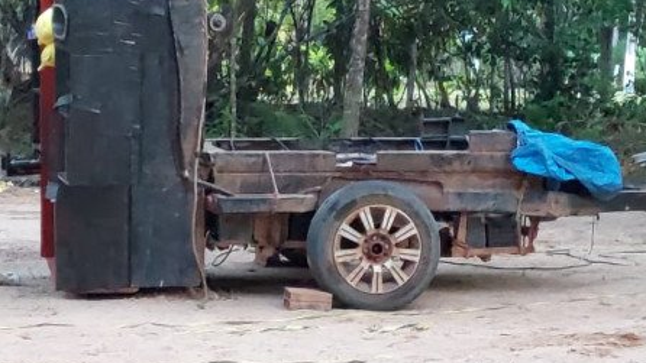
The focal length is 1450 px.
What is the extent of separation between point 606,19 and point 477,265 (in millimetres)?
12217

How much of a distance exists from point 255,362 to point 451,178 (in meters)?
2.43

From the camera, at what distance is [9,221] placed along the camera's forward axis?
14.0 m

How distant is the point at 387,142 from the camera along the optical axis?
10.9 metres

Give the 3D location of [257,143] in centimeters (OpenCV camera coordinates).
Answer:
(-49, -28, 1083)

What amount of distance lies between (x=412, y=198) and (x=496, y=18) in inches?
566

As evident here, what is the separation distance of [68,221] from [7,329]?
936 mm

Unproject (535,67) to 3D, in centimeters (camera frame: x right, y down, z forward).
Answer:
(352, -190, 2408)

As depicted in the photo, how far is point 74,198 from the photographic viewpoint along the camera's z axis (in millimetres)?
8878

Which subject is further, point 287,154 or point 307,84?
point 307,84

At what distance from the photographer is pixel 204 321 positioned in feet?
28.1

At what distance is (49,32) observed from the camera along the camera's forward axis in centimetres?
897

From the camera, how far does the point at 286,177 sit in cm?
914

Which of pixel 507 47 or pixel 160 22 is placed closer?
pixel 160 22

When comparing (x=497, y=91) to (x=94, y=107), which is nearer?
(x=94, y=107)

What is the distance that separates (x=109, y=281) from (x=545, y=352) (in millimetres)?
2897

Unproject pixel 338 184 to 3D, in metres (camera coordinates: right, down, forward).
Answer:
(0.10, 0.02, 9.13)

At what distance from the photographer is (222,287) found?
32.6ft

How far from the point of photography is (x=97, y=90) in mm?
8843

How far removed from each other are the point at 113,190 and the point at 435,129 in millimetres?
3149

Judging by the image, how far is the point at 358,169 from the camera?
30.0ft
